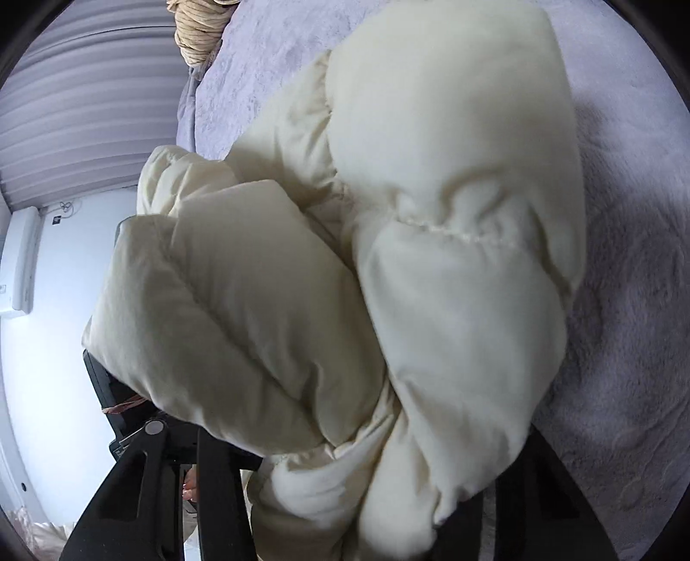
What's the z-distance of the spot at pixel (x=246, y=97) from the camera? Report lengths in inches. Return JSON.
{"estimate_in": 8.8}
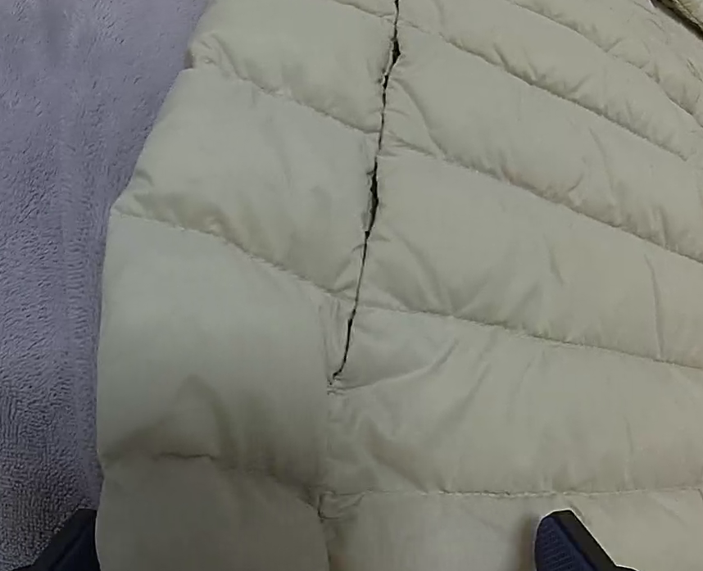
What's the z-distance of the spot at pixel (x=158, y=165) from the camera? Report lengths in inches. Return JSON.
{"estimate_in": 4.2}
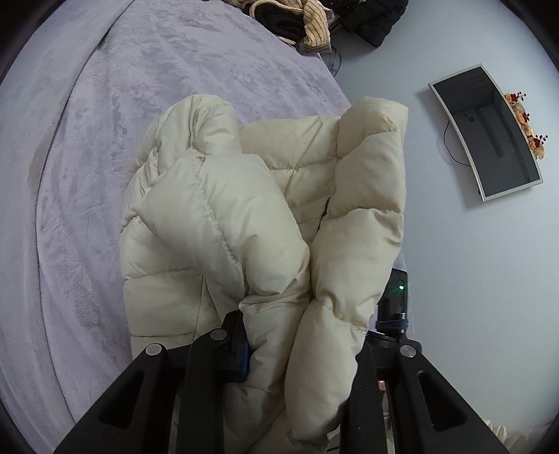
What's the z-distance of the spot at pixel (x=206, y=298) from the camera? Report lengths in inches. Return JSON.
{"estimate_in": 5.0}
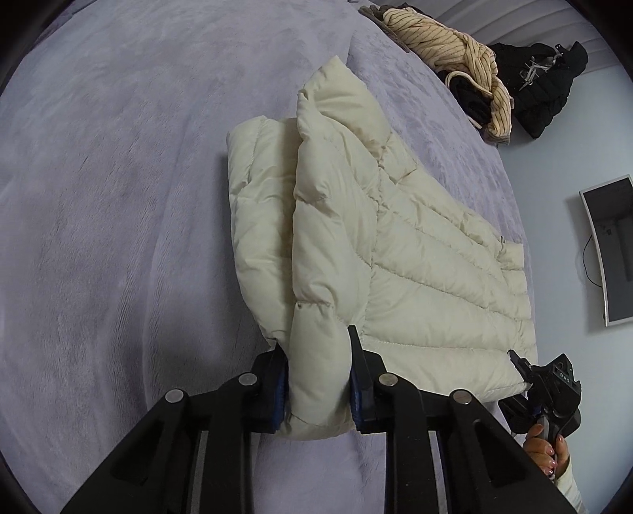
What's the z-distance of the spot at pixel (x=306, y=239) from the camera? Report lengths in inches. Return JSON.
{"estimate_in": 4.1}
